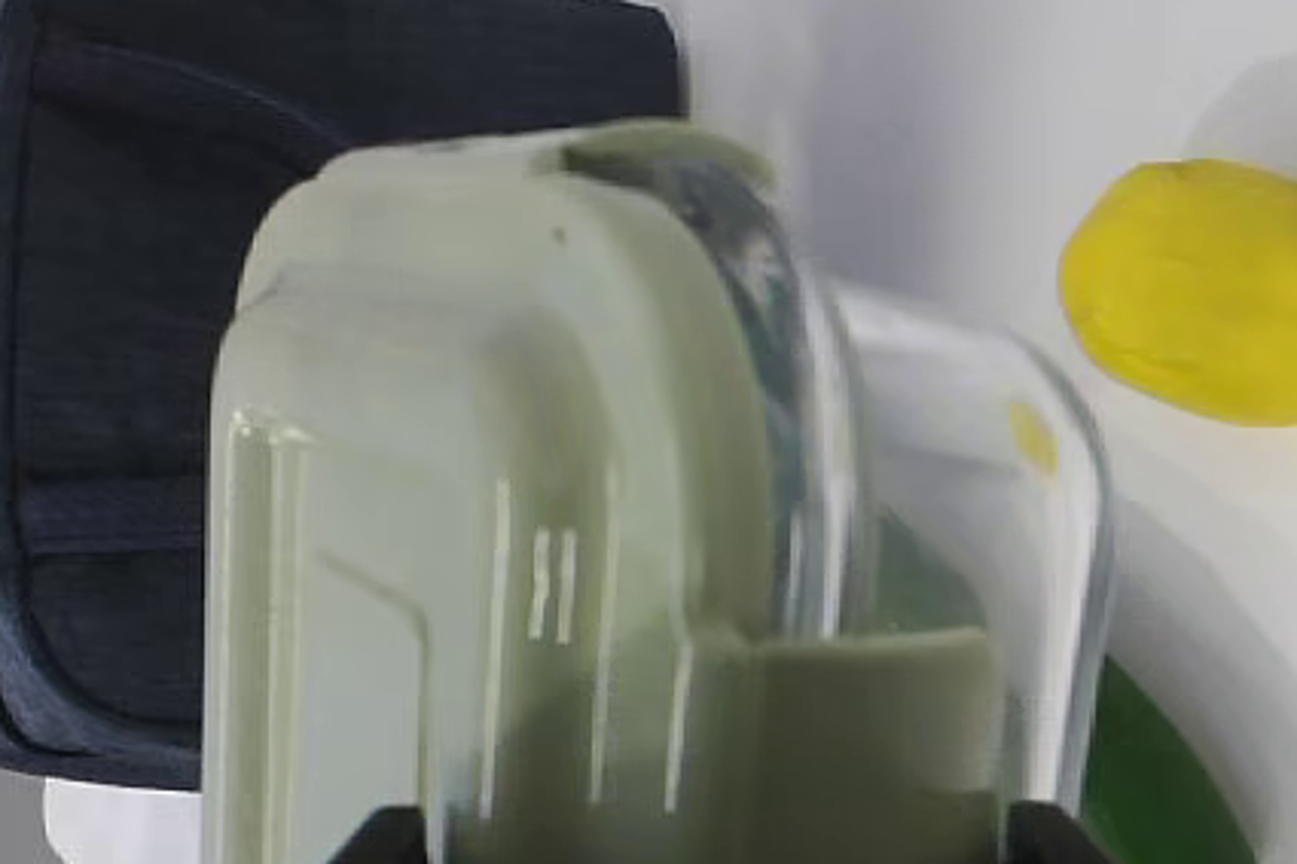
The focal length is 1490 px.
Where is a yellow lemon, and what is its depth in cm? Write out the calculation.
Location: (1228, 288)
Opposite edges: (1198, 409), (1268, 171)
Size in the image = sqrt((1268 - 1198)^2 + (409 - 171)^2) = 248 px
Actual size: about 4.4 cm
Distance from the camera = focal length * actual size / size in the image = 1490 * 4.4 / 248 = 26.4 cm
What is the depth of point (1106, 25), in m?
0.345
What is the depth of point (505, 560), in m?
0.104
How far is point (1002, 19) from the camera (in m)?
0.369
